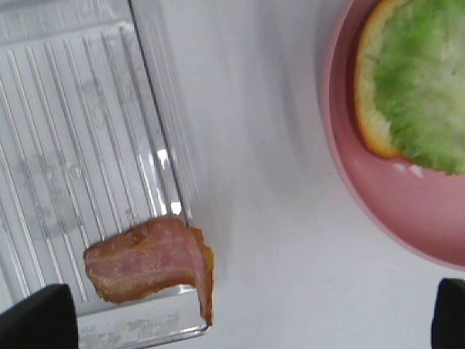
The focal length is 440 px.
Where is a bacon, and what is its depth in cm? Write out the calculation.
Pixel: (161, 254)
Edges: (146, 295), (165, 217)
Span in pixels = √((165 − 146)² + (295 − 217)²) = 80 px
Physical span ≈ 5.1 cm
Depth = focal length × physical span ÷ span in pixels = 440 × 5.1 ÷ 80 = 28.1 cm
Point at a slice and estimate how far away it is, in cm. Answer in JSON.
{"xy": [449, 85], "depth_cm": 24.9}
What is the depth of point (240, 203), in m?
0.281
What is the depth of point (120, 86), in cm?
26.6
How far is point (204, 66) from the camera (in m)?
0.268
